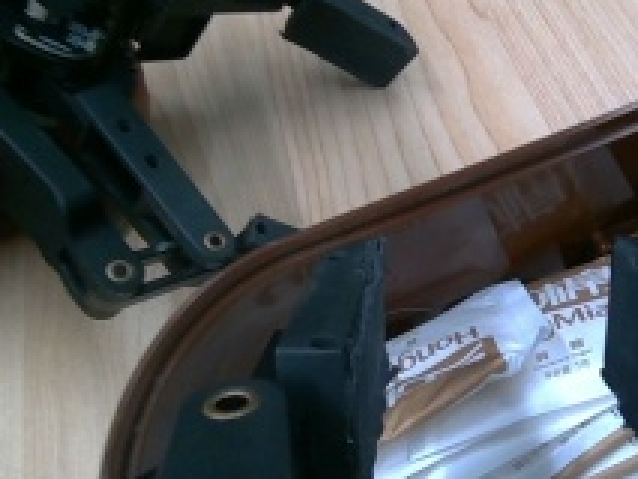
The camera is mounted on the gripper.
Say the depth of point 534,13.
0.230 m
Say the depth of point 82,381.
0.205 m
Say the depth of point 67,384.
0.206 m
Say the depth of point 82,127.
0.158 m
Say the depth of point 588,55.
0.214 m
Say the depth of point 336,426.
0.071 m
